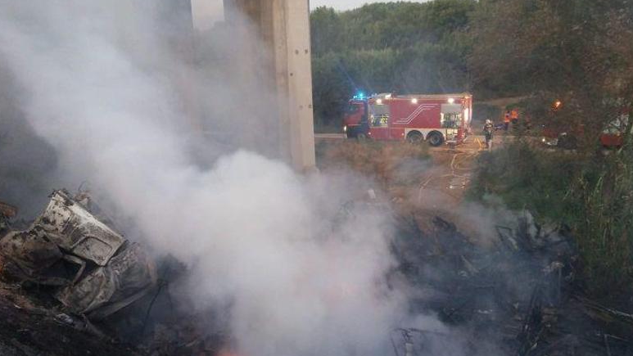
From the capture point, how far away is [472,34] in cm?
1027

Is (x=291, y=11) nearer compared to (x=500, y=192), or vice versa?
(x=291, y=11)

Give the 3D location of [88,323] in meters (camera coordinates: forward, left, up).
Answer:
(4.44, 2.34, -1.49)

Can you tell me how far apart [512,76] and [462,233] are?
4121mm

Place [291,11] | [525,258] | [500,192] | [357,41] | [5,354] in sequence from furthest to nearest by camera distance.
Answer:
1. [357,41]
2. [500,192]
3. [291,11]
4. [525,258]
5. [5,354]

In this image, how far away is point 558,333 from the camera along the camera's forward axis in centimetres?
478

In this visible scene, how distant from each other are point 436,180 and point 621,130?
4021mm

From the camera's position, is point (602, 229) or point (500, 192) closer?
point (602, 229)

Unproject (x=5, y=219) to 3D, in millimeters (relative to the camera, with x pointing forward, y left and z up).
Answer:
(5779, 4167, -558)

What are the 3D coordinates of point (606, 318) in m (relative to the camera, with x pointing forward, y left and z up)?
(5.00, -3.22, -1.57)

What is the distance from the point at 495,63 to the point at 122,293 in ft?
27.8

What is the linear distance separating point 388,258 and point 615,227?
2775 millimetres

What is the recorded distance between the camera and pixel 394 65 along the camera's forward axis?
30.9 meters

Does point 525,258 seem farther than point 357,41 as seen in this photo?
No

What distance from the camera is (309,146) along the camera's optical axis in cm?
851

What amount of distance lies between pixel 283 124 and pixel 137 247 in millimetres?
4134

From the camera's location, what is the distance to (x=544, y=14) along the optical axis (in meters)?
8.40

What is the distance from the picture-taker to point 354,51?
31.8 m

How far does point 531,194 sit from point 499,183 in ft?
3.07

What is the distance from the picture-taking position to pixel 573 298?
541 centimetres

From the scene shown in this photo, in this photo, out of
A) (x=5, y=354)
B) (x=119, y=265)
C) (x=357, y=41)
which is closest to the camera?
(x=5, y=354)

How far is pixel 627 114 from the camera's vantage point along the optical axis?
8426 mm

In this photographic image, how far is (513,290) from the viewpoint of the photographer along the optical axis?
5616 mm
